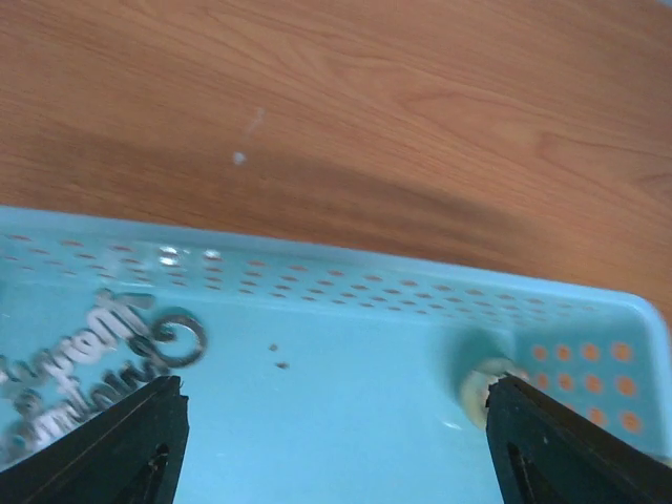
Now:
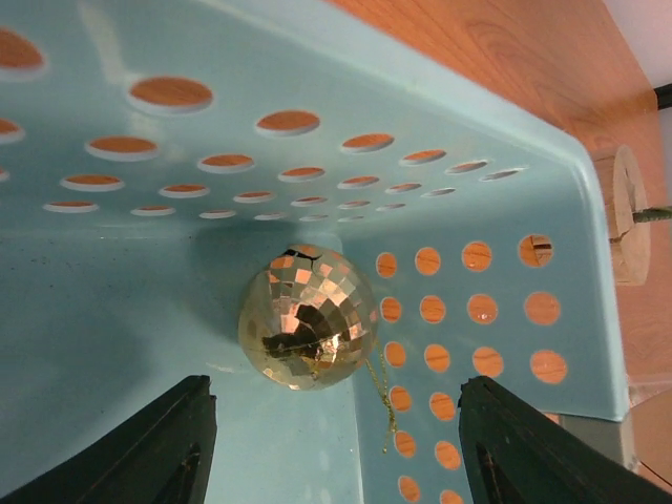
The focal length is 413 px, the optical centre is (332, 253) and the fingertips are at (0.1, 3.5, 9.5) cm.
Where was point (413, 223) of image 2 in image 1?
[552, 329]
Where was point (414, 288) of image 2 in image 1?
[555, 368]
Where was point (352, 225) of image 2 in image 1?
[518, 327]
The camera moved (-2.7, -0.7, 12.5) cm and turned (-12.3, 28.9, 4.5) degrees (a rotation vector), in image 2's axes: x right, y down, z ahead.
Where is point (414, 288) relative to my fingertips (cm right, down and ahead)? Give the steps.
In image 1: (555, 368)
Lens distortion: small
Without the rotation = (555, 368) rotated by (12.3, -28.9, -4.5) degrees = (329, 259)
Disparity in x = 329 - 414 = -85 px
Pixels from centre = 329 - 332 = -3 px
Depth = (focal length × move right - pixels from centre × move ahead) / disparity = (413 × (-2.7) - (-3) × 12.5) / (-85) = (-1115.1 - (-37.5)) / (-85) = -1077.6 / (-85) = 12.7 cm
Right of the camera = (x - centre x) × depth / focal length = (414 - 332) × 12.7 / 413 = 2.5 cm
Down from the camera = (y - centre y) × depth / focal length = (288 - 253) × 12.7 / 413 = 1.1 cm
From the fingertips = (right, down, depth) - fingertips = (2.5, 1.1, 12.7) - (0.1, 3.5, 9.5) = (2.4, -2.4, 3.2) cm
Between the fingers? no
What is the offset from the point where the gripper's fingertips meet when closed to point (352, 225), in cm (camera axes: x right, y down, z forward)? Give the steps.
In image 1: (518, 327)
Lens distortion: small
Without the rotation = (518, 327) rotated by (12.3, -28.9, -4.5) degrees = (298, 228)
Disparity in x = 298 - 352 = -54 px
Pixels from centre = 298 - 332 = -34 px
Depth = (focal length × move right - pixels from centre × move ahead) / disparity = (413 × (-2.7) - (-34) × 12.5) / (-54) = (-1115.1 - (-425)) / (-54) = -690.1 / (-54) = 12.8 cm
Right of the camera = (x - centre x) × depth / focal length = (352 - 332) × 12.8 / 413 = 0.6 cm
Down from the camera = (y - centre y) × depth / focal length = (225 - 253) × 12.8 / 413 = -0.9 cm
From the fingertips = (right, down, depth) - fingertips = (0.6, -0.9, 12.8) - (0.1, 3.5, 9.5) = (0.5, -4.4, 3.3) cm
Between the fingers? no
